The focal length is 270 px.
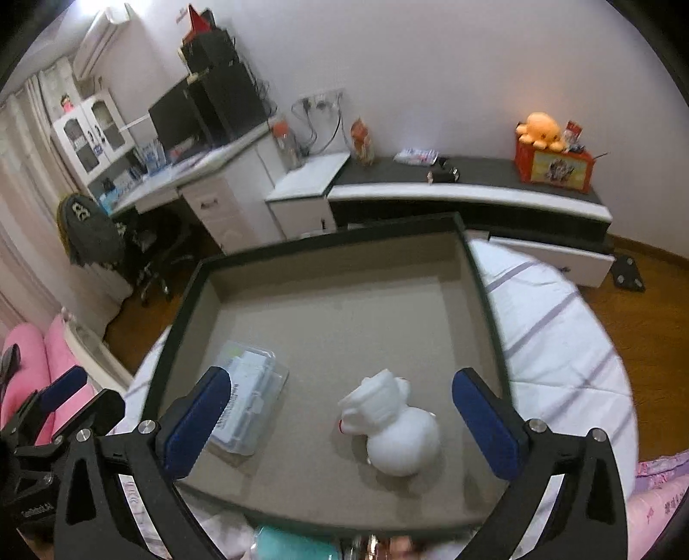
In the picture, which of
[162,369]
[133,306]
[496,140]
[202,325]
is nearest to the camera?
[162,369]

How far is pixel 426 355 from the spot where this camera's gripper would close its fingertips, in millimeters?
92

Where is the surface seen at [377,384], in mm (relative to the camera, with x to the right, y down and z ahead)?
(20, 48, 136)

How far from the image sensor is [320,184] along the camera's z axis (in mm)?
1027

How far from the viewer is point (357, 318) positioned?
233mm

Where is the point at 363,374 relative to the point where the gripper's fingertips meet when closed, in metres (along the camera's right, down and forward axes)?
(0.017, 0.025, 0.070)

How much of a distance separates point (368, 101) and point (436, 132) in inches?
12.71

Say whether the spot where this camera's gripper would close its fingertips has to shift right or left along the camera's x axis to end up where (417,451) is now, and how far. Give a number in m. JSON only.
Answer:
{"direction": "right", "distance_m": 0.041}

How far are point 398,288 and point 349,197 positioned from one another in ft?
2.656

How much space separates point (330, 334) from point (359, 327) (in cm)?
2.6

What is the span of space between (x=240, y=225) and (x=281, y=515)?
109.5cm

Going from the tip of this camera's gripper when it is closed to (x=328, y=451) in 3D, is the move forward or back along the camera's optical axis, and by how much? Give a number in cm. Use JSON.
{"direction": "forward", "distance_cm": 3.8}

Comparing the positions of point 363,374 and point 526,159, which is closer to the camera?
point 363,374

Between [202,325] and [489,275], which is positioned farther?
[202,325]

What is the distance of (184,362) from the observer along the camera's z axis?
0.749 feet

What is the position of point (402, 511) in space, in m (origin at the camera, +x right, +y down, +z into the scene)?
(0.041, 0.140, 0.126)

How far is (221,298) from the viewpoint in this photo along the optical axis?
0.297 metres

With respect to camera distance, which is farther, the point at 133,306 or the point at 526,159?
the point at 133,306

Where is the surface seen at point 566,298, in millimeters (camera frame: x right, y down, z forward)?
(208, 3, 177)

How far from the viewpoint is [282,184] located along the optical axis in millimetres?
1137

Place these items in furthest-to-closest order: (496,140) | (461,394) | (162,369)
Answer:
(496,140) > (162,369) > (461,394)

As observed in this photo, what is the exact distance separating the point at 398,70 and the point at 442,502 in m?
1.235

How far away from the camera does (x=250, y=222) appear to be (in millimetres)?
1047

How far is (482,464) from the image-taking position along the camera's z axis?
0.130 metres

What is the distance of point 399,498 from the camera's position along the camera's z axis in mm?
133

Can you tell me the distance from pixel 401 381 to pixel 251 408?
0.108m

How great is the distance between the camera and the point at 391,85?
83.0 cm
